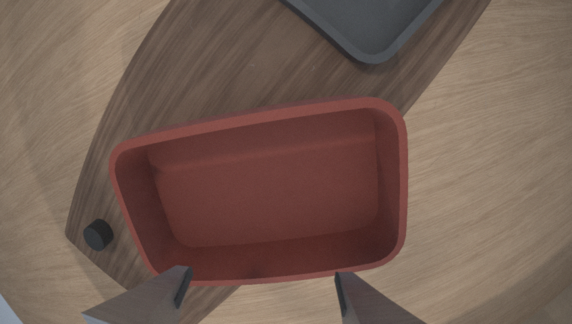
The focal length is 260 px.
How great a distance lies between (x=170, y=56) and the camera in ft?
0.65

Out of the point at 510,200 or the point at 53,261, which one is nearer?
the point at 510,200

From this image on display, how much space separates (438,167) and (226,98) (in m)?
0.21

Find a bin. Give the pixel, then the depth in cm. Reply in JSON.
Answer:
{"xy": [268, 191], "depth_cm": 22.8}

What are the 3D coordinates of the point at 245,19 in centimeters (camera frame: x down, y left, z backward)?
(-11.7, 3.4, -18.9)

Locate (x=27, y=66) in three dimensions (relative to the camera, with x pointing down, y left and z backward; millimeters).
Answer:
(-122, 329, -195)

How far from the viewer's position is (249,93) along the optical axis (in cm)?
20.7

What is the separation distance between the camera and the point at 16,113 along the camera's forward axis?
21.2 cm

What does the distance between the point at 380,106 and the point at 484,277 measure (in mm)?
324

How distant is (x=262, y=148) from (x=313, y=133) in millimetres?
45

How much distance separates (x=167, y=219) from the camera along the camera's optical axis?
24.0 cm

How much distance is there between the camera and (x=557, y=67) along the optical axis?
0.18 m

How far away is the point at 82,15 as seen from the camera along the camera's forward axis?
0.18 m

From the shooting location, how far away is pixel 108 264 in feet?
0.88

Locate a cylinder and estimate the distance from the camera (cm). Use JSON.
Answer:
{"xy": [98, 235], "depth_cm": 22.7}

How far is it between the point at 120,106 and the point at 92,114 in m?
0.04

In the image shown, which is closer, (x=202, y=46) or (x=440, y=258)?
(x=202, y=46)

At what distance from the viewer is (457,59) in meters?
0.19
